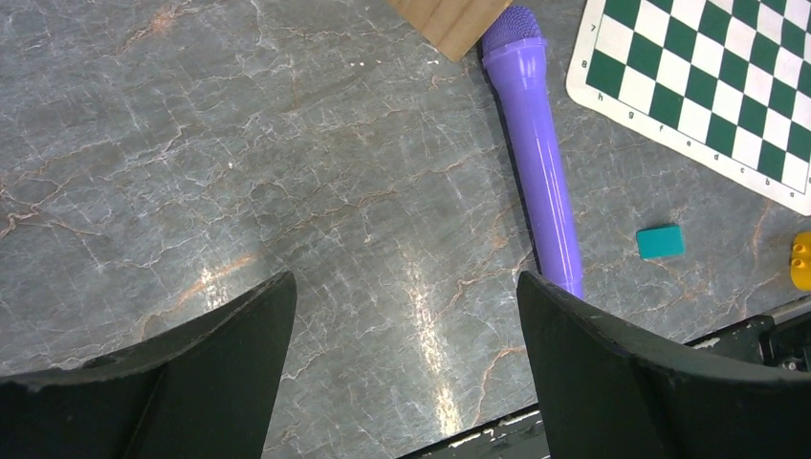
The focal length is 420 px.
Operator: Determine the left-right offset of the green-and-white checkered board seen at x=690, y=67 from the fingertips.
Robot: right: 28.1cm
Operator: Report the depth value at the green-and-white checkered board.
Robot: approx. 40.8cm
Operator: Lateral offset, tool tip to the purple cylinder?
Robot: right: 7.8cm
